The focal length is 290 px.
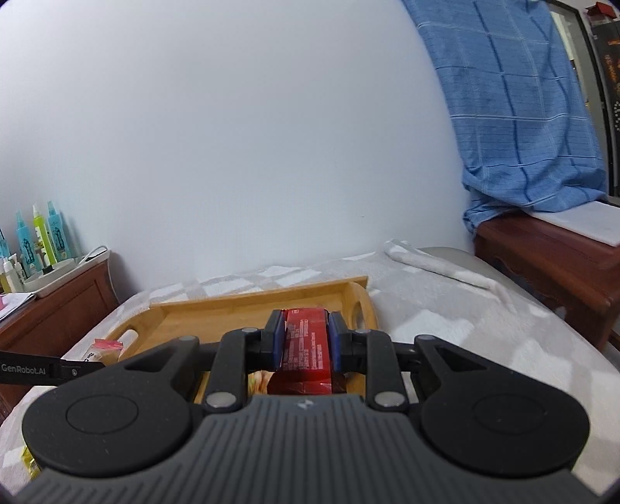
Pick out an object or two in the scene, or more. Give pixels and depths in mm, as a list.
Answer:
- rolled towel (433, 264): 465 mm

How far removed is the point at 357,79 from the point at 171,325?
0.611 metres

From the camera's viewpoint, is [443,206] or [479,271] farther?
[443,206]

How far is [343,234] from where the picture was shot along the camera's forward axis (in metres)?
0.671

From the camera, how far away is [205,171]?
0.639 m

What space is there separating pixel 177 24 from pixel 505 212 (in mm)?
907

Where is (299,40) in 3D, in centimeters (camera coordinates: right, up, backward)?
(-1.6, 46.7, -53.2)

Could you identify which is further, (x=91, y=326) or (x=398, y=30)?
(x=91, y=326)

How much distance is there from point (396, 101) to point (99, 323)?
2.782ft

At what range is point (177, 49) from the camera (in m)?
0.539

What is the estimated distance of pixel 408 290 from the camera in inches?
16.23

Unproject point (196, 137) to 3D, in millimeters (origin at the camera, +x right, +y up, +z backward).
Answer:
(-260, 259, -614)

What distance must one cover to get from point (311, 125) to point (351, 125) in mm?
89

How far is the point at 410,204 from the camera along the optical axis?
2.095 ft

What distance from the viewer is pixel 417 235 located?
660 millimetres

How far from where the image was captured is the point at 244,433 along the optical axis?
0.150 feet

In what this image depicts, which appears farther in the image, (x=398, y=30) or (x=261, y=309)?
(x=398, y=30)

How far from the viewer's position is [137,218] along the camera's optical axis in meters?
0.683
